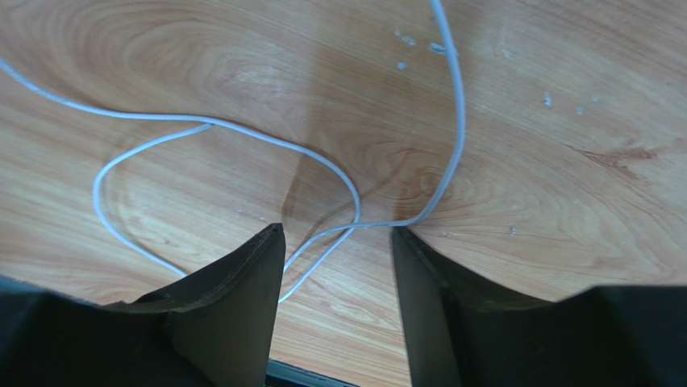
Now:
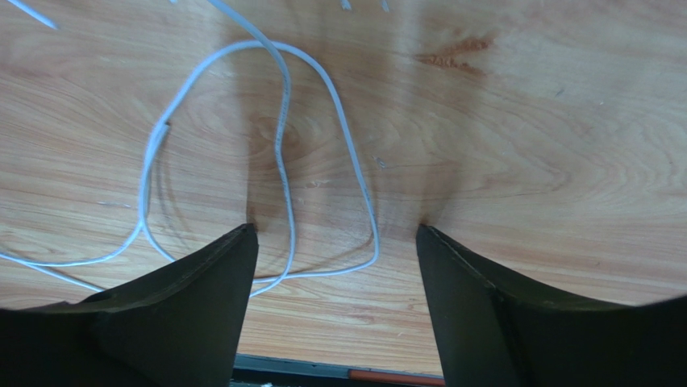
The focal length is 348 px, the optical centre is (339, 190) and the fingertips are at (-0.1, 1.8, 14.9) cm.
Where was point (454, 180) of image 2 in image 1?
[569, 255]
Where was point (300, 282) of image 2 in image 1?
[386, 314]
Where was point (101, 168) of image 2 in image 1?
[257, 182]
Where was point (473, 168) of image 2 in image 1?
[591, 249]
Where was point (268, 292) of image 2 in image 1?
[352, 316]
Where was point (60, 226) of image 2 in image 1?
[189, 223]
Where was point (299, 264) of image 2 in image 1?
[394, 297]
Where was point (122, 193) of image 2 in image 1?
[265, 207]
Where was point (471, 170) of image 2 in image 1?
[588, 250]
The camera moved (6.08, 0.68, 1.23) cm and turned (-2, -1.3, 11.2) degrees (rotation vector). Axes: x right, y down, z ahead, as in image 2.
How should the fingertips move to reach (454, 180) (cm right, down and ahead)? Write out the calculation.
Match in image 1: (569, 255)
Lens distortion: small
Without the rotation = (569, 255) rotated by (2, 1.3, -11.2) degrees = (587, 196)
Disparity in x = 587 - 454 = 133 px
Pixels from centre = 587 - 339 = 248 px
Depth = (focal length * move right - pixels from centre * move ahead) / disparity = (348 * 6.08 - 248 * 1.23) / 133 = (2115.84 - 305.04) / 133 = 1810.8 / 133 = 13.6 cm
Right of the camera = (x - centre x) * depth / focal length = (454 - 339) * 13.6 / 348 = 4.5 cm
Down from the camera = (y - centre y) * depth / focal length = (180 - 190) * 13.6 / 348 = -0.4 cm
From the fingertips = (right, down, depth) - fingertips = (4.5, -0.4, 13.6) - (-0.1, 1.8, 14.9) = (4.6, -2.2, -1.3) cm
If I closed now, would that point be between the fingertips? no
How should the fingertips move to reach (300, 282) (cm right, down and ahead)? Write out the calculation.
Match in image 1: (386, 314)
Lens distortion: small
Without the rotation = (386, 314) rotated by (2, 1.3, -11.2) degrees = (415, 289)
Disparity in x = 415 - 300 = 115 px
Pixels from centre = 415 - 339 = 76 px
Depth = (focal length * move right - pixels from centre * move ahead) / disparity = (348 * 6.08 - 76 * 1.23) / 115 = (2115.84 - 93.48) / 115 = 2022.36 / 115 = 17.6 cm
Right of the camera = (x - centre x) * depth / focal length = (300 - 339) * 17.6 / 348 = -2.0 cm
Down from the camera = (y - centre y) * depth / focal length = (282 - 190) * 17.6 / 348 = 4.7 cm
From the fingertips = (right, down, depth) - fingertips = (-2.0, 4.7, 17.6) - (-0.1, 1.8, 14.9) = (-1.9, 2.9, 2.7) cm
If I closed now, would that point be between the fingertips? no
